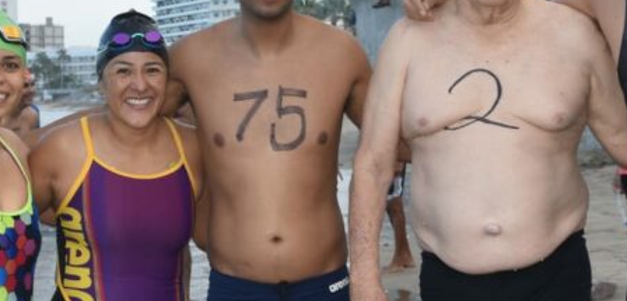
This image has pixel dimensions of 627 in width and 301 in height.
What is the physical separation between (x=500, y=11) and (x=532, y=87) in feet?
0.98

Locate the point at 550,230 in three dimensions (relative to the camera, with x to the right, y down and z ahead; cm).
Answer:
(82, 28, 408)

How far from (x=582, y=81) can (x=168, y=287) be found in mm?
1666

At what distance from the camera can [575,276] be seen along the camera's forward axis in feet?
13.5

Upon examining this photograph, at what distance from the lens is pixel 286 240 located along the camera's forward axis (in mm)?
4532

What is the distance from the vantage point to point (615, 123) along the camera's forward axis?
4252 mm

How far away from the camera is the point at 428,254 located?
14.0 ft

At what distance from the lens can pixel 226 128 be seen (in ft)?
14.9

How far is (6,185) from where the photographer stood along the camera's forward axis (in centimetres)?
404

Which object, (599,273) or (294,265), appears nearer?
(294,265)

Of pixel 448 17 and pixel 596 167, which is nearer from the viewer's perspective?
pixel 448 17

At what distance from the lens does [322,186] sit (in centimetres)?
459

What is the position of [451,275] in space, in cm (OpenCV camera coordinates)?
(48, 44, 415)

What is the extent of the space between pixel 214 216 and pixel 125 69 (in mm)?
687

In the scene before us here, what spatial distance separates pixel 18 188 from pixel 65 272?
0.40 m

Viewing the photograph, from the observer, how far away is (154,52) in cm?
438

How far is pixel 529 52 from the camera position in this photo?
4135mm

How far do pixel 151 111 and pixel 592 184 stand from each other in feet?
49.6

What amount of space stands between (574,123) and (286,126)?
1.10 metres

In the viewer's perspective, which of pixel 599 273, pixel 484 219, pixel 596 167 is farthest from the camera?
pixel 596 167

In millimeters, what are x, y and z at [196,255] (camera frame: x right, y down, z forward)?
(-1511, 1364, 15589)

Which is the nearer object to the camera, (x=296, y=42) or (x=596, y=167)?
(x=296, y=42)

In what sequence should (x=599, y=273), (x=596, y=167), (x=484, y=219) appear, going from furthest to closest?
(x=596, y=167)
(x=599, y=273)
(x=484, y=219)
